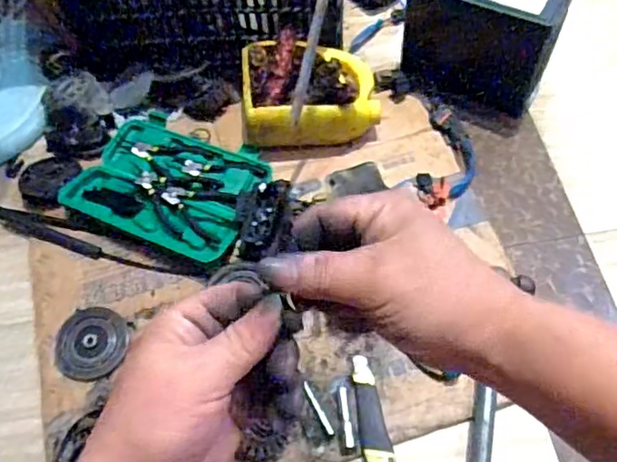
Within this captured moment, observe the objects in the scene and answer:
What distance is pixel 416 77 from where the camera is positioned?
1024 millimetres

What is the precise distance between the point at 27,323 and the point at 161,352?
71.5cm

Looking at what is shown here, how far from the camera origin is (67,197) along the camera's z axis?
0.94 metres

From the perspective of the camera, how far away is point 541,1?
85.4cm

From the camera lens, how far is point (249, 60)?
3.170 ft

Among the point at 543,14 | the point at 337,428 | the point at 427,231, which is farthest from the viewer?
the point at 543,14

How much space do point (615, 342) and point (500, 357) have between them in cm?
4.9

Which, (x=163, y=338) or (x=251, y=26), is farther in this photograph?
(x=251, y=26)

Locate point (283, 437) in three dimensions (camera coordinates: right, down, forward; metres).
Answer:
(-0.033, 0.270, 0.752)

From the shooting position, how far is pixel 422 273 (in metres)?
0.27

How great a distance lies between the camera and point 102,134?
1.03 metres

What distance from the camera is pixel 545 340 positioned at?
0.842 ft

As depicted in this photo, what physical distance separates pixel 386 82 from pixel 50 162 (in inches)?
24.08

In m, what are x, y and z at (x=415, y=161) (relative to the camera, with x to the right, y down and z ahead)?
(0.176, -0.115, 0.953)

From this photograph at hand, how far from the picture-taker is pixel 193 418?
0.860ft

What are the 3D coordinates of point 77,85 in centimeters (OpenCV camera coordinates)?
(-42.9, -27.1, 107.1)

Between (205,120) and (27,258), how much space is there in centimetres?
37.9

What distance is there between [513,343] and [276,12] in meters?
0.86

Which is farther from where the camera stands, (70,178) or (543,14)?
(70,178)

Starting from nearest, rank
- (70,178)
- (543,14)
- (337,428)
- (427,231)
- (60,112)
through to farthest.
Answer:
(427,231), (337,428), (543,14), (70,178), (60,112)

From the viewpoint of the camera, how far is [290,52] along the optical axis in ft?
3.08

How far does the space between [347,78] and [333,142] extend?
0.11m

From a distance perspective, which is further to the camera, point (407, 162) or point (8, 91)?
point (8, 91)
